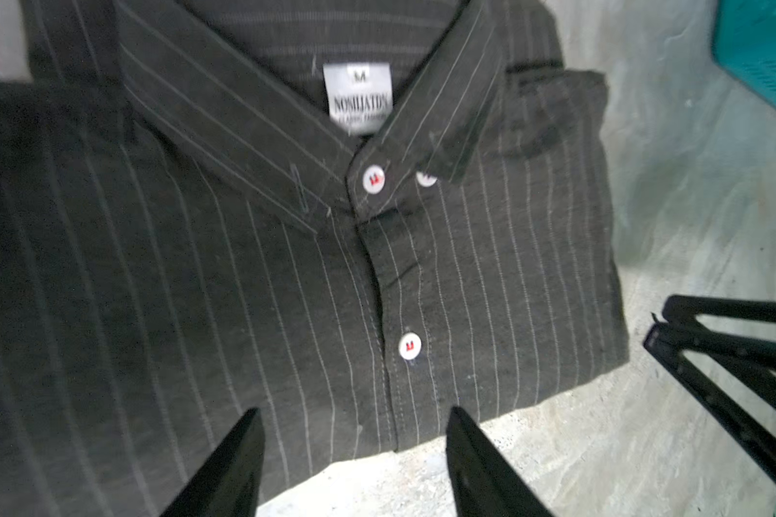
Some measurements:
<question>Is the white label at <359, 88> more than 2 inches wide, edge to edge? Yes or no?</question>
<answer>No.</answer>
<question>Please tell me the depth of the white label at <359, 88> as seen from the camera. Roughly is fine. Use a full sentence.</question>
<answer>From the viewpoint of this photo, the white label at <359, 88> is 6 inches away.</answer>
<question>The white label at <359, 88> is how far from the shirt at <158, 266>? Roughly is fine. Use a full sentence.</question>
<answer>The real-world distance between the shirt at <158, 266> and the white label at <359, 88> is approximately 4 inches.</answer>
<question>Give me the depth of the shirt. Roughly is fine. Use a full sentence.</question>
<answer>The z-distance from the camera to the shirt is 5 inches.</answer>
